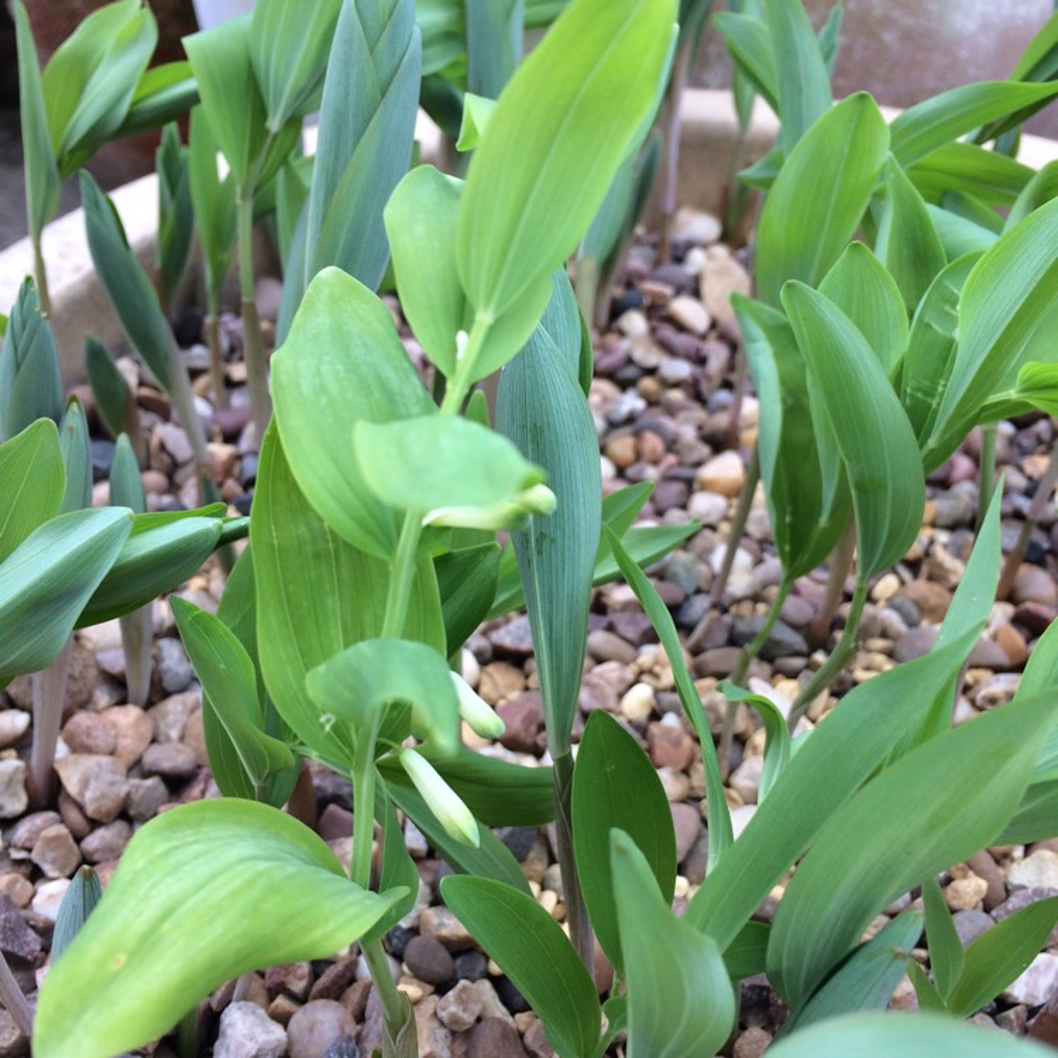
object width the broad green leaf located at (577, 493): 17 mm
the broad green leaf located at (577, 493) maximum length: 86 mm
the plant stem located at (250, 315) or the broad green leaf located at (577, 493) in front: The broad green leaf
